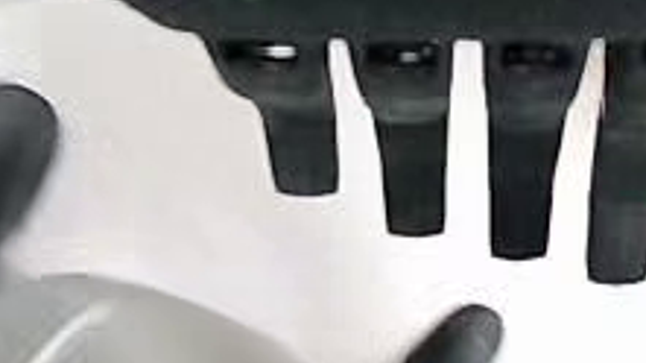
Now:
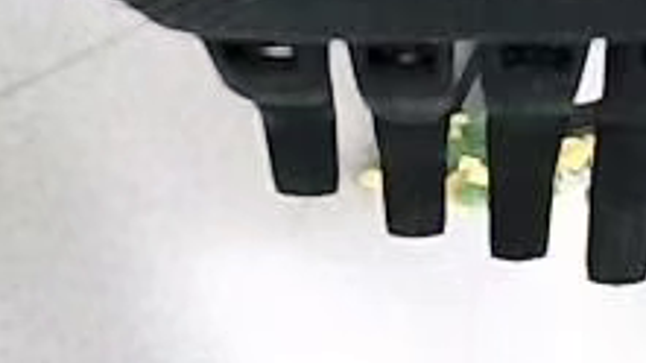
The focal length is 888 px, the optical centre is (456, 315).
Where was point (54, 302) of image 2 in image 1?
hidden
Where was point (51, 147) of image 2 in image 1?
out of view
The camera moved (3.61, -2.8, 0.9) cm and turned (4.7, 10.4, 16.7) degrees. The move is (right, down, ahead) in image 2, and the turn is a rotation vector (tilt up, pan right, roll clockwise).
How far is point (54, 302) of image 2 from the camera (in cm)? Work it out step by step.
Same point in image 1: hidden, so can't triangulate
Depth by eye ~ 61.4 cm
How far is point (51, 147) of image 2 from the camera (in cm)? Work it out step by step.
Same point in image 1: out of view, so can't triangulate
Depth by eye ~ 61.4 cm
